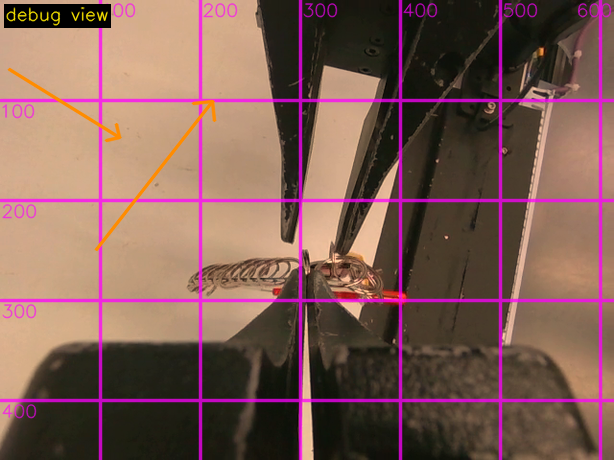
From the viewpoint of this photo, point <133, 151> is 401 millimeters away.
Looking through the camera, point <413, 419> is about 31 millimeters away.
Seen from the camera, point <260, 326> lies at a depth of 91 millimeters.
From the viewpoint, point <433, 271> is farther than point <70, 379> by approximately 377 millimeters.
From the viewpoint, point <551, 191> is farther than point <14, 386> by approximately 94 millimeters.
